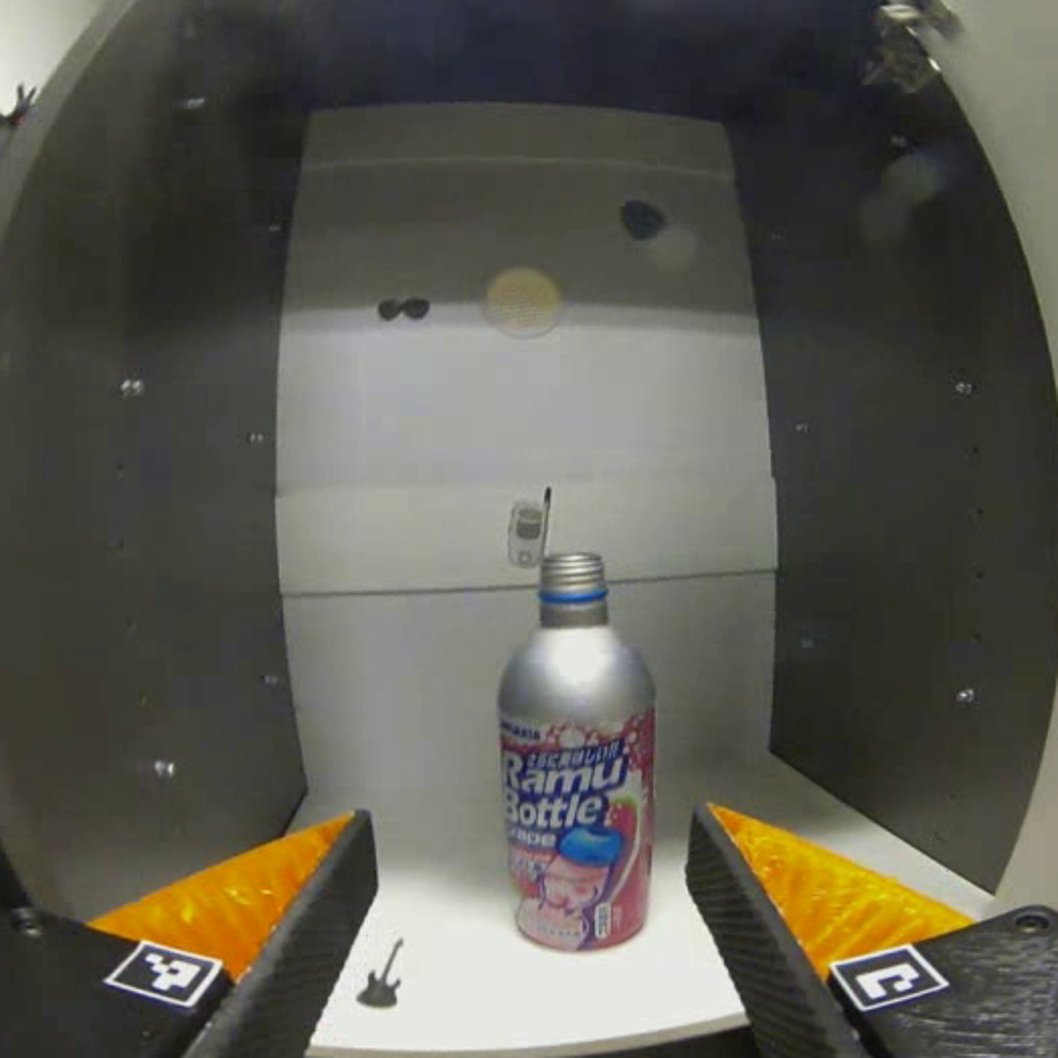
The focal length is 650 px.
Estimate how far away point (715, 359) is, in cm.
43.9
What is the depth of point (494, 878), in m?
0.292
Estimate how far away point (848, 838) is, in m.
0.300
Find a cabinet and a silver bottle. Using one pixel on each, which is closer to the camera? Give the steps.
Cabinet: pixel (114, 470), depth: about 18.5 cm
Silver bottle: pixel (575, 773), depth: about 22.4 cm
Depths: 18.5 < 22.4
Closer to the camera: cabinet
